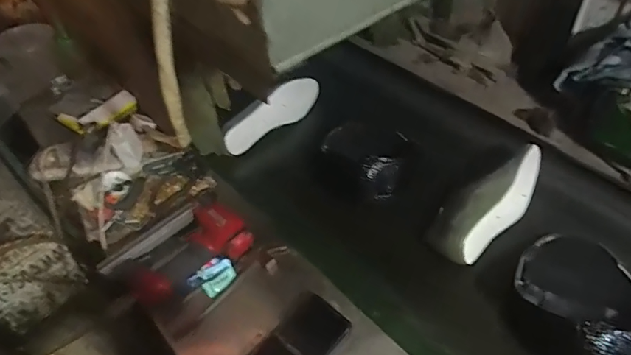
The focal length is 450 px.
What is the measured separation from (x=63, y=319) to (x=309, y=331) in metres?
0.606

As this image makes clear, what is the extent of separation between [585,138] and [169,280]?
73.4cm

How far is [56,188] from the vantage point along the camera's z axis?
90.4 centimetres

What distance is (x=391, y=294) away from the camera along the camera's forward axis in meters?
0.697

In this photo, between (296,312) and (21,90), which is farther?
(21,90)

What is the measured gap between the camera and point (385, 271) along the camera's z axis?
2.325 ft

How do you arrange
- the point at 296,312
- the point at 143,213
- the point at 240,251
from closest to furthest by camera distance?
the point at 296,312 < the point at 240,251 < the point at 143,213

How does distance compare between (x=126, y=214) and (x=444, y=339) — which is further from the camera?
(x=126, y=214)

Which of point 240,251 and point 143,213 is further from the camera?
point 143,213

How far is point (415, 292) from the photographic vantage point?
69.3 cm

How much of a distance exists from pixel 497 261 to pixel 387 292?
170 millimetres

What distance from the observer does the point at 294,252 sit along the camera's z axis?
69.3 cm

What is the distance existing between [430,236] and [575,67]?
1.391ft

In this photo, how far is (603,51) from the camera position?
2.599 ft

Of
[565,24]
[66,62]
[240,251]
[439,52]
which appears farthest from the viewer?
[66,62]

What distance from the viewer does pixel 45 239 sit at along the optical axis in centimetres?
97.0

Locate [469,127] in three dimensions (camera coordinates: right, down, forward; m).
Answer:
(0.288, -0.095, 0.851)

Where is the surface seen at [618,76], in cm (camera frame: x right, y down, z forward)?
(50.6, -16.8, 76.0)

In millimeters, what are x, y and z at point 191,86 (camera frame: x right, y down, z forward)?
(-213, -156, 781)

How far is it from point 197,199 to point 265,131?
0.223 meters

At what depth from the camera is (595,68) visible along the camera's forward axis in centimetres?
78.9

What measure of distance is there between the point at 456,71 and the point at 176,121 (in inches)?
25.70

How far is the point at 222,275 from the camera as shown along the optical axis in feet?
2.146
